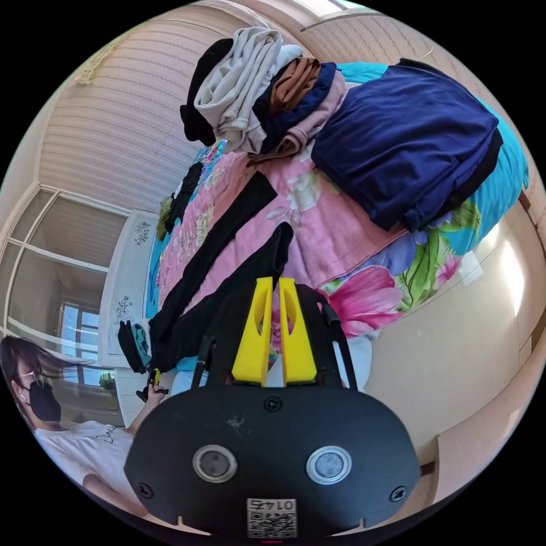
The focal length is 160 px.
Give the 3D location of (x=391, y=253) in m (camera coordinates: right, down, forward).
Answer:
(0.149, -0.031, 0.163)

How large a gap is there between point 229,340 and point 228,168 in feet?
2.080

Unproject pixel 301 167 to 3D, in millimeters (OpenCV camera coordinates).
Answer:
(61, -222, 271)

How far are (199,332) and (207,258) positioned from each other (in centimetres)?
21.9

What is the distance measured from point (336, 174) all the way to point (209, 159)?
1074mm

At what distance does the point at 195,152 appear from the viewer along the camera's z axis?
1250mm

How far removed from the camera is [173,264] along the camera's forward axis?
2.541 ft

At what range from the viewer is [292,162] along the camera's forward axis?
29.1 centimetres

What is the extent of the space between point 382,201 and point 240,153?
0.558 m

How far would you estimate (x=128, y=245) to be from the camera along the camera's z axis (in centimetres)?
133.4

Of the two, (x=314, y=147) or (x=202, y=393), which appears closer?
(x=202, y=393)

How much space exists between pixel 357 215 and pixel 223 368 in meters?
0.221

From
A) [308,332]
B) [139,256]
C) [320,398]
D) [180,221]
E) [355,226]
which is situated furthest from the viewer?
[139,256]

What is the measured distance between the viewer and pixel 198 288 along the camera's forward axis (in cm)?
47.3

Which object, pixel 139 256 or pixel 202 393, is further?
pixel 139 256

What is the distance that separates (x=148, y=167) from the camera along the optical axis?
117.9 centimetres

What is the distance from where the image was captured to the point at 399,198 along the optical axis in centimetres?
11.8

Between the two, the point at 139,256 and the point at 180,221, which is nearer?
the point at 180,221

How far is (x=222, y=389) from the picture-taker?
0.048 m

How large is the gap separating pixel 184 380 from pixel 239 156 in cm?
90.1

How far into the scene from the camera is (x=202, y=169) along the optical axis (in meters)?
0.902

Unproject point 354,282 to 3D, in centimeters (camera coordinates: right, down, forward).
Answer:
(11.2, 0.5, 19.9)

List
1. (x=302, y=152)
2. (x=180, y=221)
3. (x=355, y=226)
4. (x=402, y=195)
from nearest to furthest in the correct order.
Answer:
(x=402, y=195), (x=355, y=226), (x=302, y=152), (x=180, y=221)
